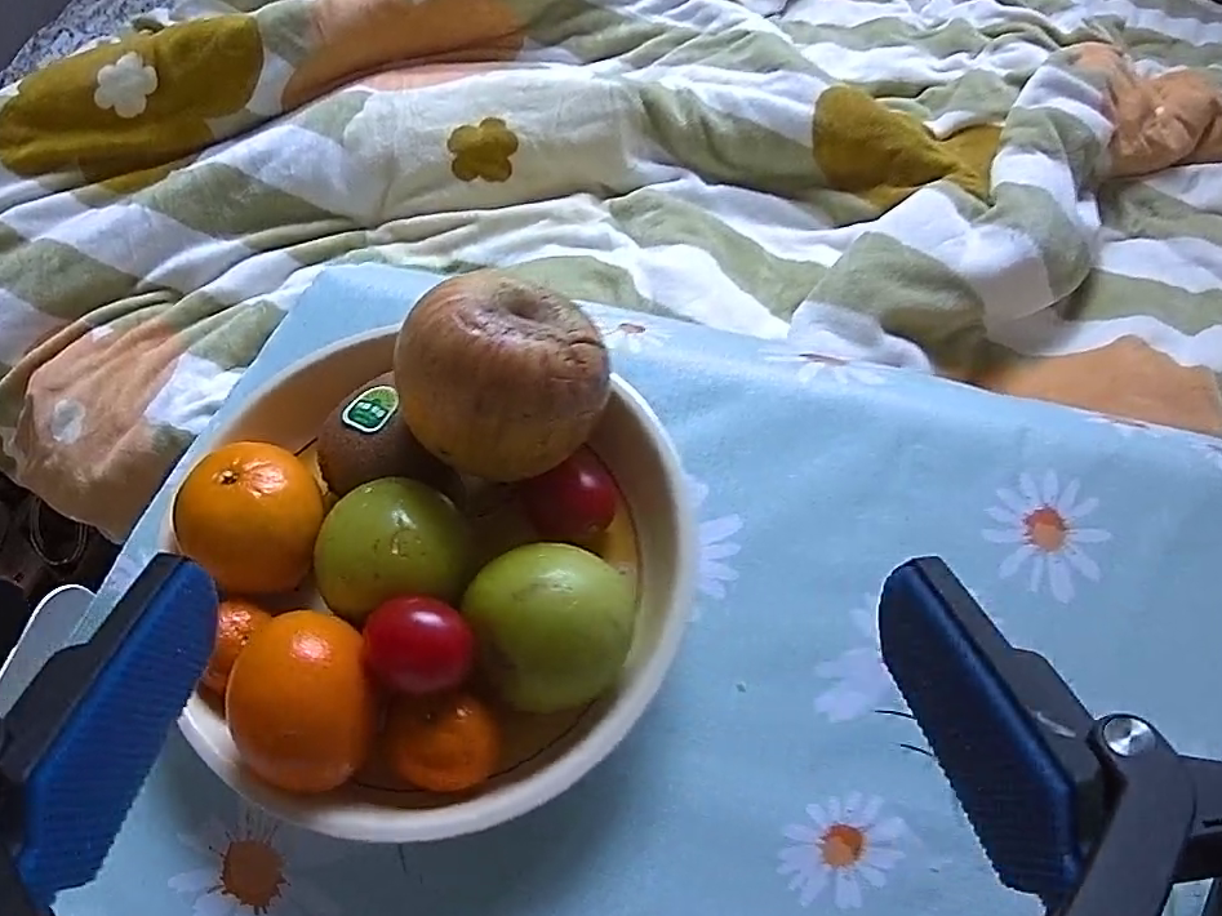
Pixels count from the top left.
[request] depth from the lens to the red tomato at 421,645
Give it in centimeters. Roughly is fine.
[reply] 21 cm
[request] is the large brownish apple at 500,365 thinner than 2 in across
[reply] No
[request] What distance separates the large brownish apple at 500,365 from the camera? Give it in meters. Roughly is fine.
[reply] 0.24 m
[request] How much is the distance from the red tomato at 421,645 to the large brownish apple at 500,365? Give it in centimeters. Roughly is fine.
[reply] 9 cm
